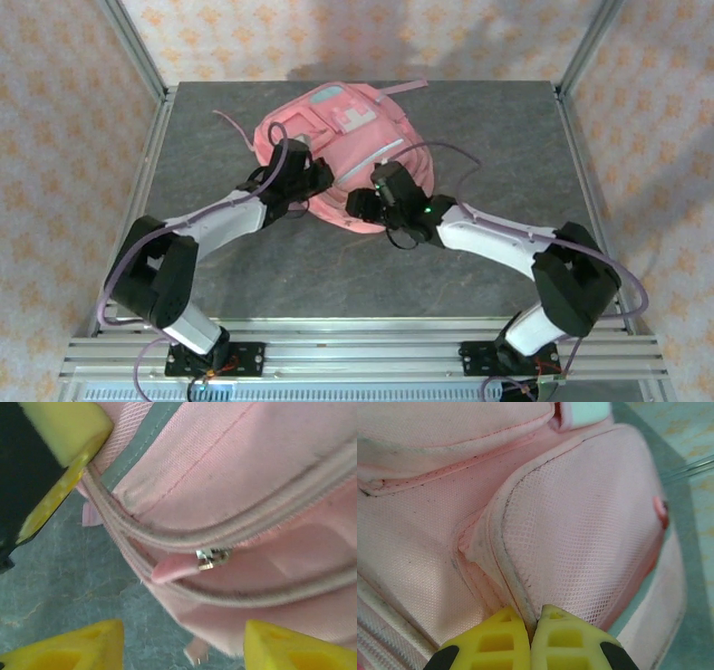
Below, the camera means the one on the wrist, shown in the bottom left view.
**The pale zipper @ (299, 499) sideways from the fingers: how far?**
Right: 39 mm

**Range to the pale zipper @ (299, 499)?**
97 mm

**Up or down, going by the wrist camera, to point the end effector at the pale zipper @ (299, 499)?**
Up

